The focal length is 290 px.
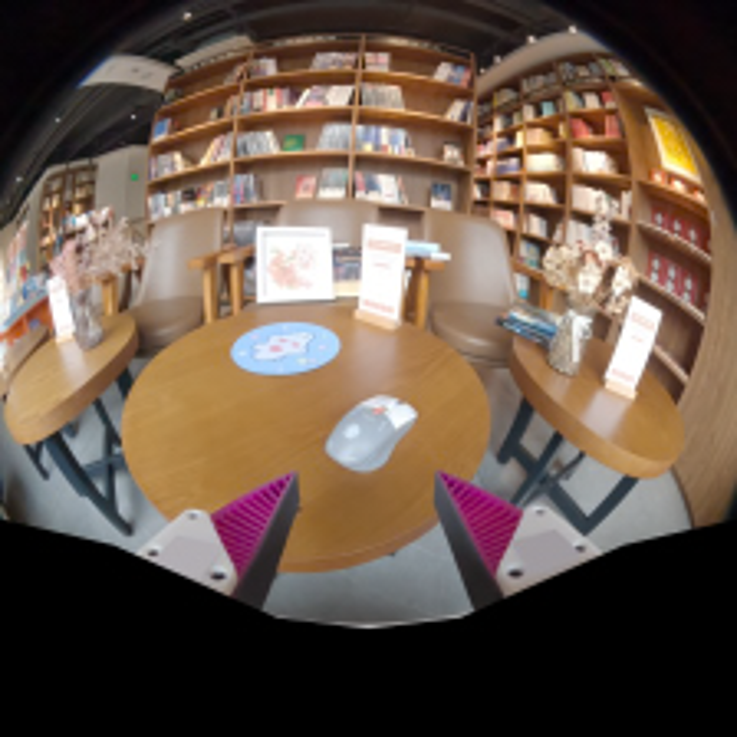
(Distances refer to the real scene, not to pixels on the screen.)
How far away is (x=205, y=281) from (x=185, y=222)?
504mm

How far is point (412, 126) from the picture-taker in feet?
5.262

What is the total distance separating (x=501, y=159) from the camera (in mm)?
2742

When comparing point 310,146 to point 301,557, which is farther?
point 310,146

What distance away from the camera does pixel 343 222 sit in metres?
1.114

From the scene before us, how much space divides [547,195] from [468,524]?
3.045 m

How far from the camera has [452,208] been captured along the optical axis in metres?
2.057

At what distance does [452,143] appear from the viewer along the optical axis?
1.713 meters

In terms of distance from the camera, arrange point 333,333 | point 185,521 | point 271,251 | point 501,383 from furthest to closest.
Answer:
point 501,383 > point 271,251 > point 333,333 > point 185,521

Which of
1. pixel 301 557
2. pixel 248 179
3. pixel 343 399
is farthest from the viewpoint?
pixel 248 179

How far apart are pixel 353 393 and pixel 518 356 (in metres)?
0.374

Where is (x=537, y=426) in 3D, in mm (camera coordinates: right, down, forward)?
(769, 266, 1129)

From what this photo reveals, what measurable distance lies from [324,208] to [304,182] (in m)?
1.083

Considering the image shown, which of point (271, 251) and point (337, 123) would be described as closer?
point (271, 251)

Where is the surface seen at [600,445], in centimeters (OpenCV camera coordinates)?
(38.2, 12.9, 34.2)

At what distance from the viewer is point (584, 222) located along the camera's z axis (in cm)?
174.5

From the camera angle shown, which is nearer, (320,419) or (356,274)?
(320,419)

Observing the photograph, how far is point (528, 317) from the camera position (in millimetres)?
676

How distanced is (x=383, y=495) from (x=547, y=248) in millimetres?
3192

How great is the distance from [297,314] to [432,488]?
0.505 metres

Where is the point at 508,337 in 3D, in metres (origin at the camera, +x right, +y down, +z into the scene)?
(0.465, -0.101, 0.878)

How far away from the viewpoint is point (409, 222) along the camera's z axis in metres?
2.086

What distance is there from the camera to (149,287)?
1.031 meters
